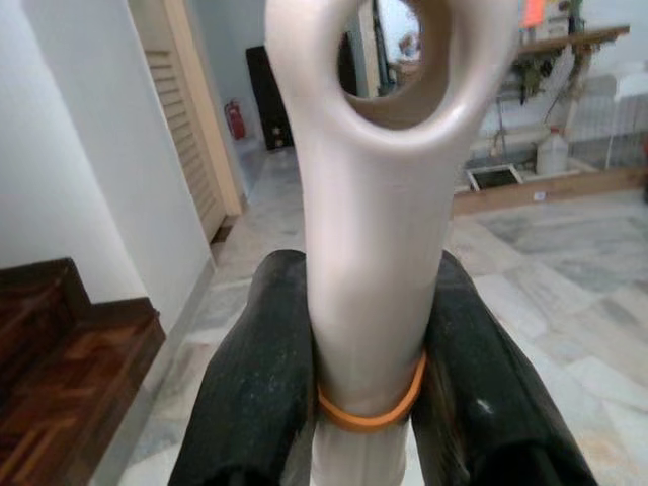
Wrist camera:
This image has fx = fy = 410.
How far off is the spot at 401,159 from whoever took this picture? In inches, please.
Its depth is about 2.5 inches.

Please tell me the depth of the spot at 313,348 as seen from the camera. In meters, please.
Around 0.068 meters.

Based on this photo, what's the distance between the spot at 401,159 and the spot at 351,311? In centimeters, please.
roughly 2.5 centimeters

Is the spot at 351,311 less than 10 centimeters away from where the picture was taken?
Yep.

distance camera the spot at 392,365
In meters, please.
0.067 meters or so.

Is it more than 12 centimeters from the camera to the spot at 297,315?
Nope.

